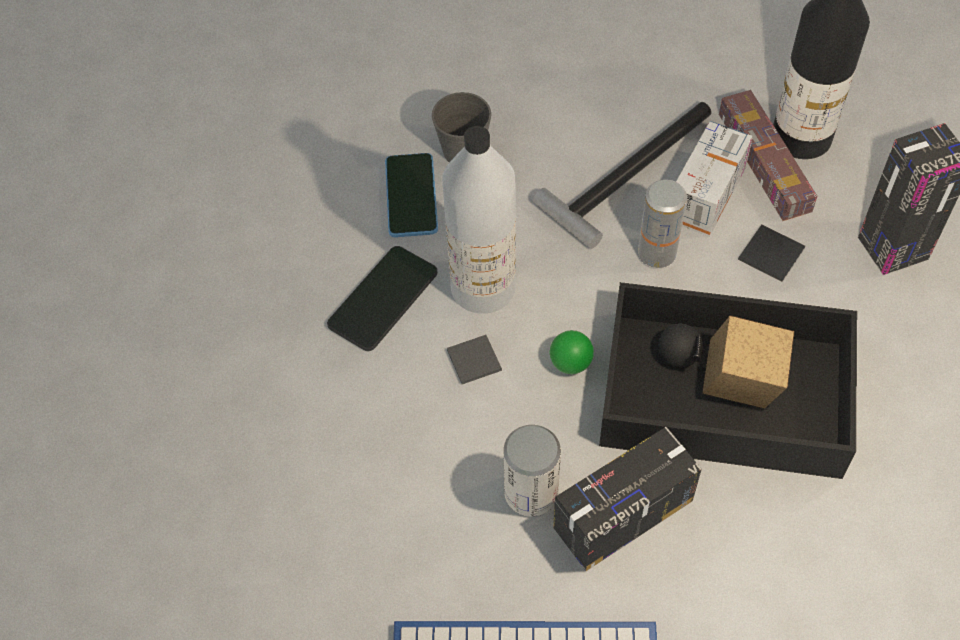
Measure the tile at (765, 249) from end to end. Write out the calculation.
Actual size: about 6.6 cm
Edges: (749, 241), (793, 263)
Apparent size = sqrt((793 - 749)^2 + (263 - 241)^2) = 49 px
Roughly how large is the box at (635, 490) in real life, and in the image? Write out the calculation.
Actual size: about 18.0 cm
Edges: (562, 539), (690, 455)
Apparent size = sqrt((690 - 562)^2 + (539 - 455)^2) = 153 px
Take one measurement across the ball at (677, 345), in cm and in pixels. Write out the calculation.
Actual size: about 5.5 cm
Edges: (673, 366), (682, 324)
Apparent size = sqrt((682 - 673)^2 + (366 - 324)^2) = 43 px
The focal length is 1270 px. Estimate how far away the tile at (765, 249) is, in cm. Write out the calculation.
Distance from the camera = focal length * actual size / apparent size = 1270 * 6.6 / 49 = 171.1 cm
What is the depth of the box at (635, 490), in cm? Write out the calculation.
Distance from the camera = focal length * actual size / apparent size = 1270 * 18.0 / 153 = 149.4 cm
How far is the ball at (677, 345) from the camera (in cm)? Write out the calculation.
Distance from the camera = focal length * actual size / apparent size = 1270 * 5.5 / 43 = 162.4 cm
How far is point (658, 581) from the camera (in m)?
1.50
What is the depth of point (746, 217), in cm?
177.7
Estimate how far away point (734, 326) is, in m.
1.54
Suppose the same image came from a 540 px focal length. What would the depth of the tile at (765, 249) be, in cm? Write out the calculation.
Distance from the camera = focal length * actual size / apparent size = 540 * 6.6 / 49 = 72.7 cm
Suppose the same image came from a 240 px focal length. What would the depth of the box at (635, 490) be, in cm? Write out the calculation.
Distance from the camera = focal length * actual size / apparent size = 240 * 18.0 / 153 = 28.2 cm
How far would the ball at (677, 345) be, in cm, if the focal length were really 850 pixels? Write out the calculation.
Distance from the camera = focal length * actual size / apparent size = 850 * 5.5 / 43 = 108.7 cm
